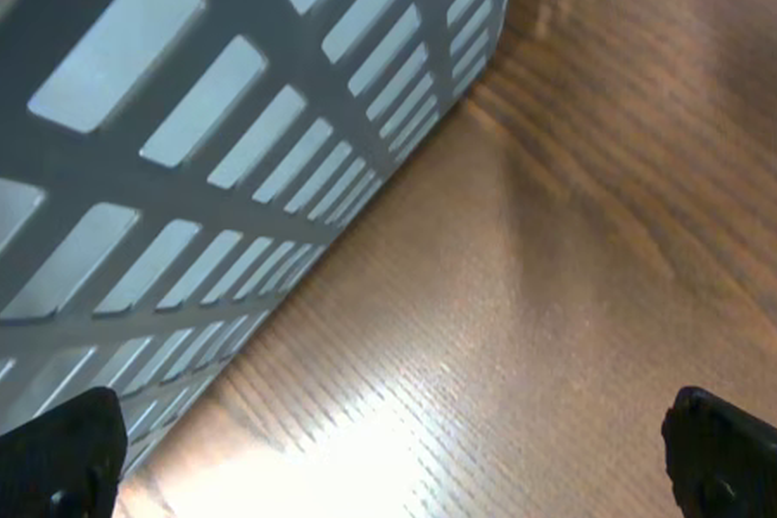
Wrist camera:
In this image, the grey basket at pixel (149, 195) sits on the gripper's left.
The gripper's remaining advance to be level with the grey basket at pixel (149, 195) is 0.04m.
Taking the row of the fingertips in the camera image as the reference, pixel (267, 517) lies below it.
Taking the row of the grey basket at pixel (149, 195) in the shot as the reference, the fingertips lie below it.
